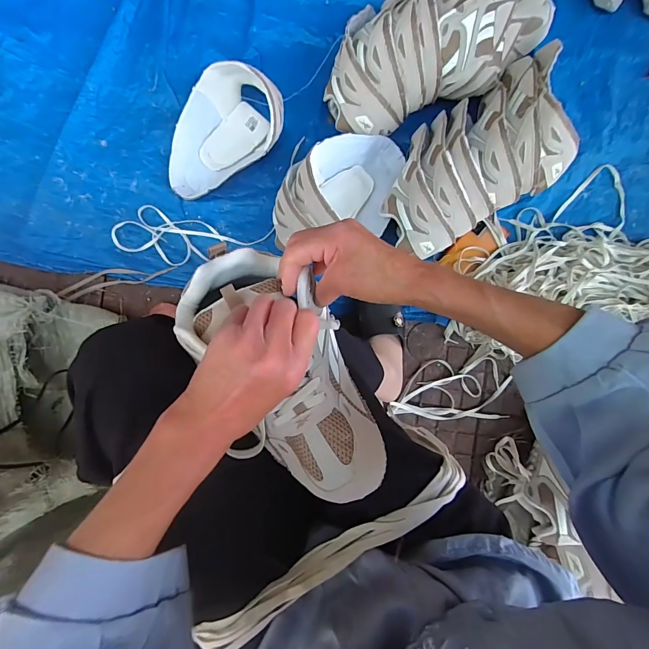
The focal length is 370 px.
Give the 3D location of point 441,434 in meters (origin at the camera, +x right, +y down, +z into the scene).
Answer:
(0.230, 0.217, 0.724)

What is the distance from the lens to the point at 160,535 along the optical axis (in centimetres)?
23.2

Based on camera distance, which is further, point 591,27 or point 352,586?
point 591,27

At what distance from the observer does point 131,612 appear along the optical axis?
219 millimetres

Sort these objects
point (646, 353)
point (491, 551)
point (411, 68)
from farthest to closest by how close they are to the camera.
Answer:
point (411, 68) → point (491, 551) → point (646, 353)

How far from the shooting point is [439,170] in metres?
0.569

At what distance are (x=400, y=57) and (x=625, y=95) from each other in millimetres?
476

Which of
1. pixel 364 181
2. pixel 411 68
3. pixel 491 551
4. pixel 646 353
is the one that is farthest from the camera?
pixel 364 181

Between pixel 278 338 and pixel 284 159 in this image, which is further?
pixel 284 159

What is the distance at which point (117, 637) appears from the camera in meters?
0.215

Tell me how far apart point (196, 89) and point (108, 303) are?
0.414 meters

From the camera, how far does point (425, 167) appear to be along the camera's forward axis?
1.938ft

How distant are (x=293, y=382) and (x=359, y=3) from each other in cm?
80.7

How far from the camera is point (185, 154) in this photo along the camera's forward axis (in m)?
0.675

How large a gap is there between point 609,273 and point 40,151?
1069 millimetres

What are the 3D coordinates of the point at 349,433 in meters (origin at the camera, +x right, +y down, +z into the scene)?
(0.021, 0.093, 0.314)

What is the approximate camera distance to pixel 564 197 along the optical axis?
715mm

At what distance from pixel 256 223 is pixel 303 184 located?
16.8 centimetres

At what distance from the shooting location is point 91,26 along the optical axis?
0.685 meters

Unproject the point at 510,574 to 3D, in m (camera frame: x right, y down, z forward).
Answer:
(0.160, 0.215, 0.316)

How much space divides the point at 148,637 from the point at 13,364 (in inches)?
21.83

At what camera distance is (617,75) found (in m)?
0.698

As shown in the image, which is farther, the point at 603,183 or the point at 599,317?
the point at 603,183
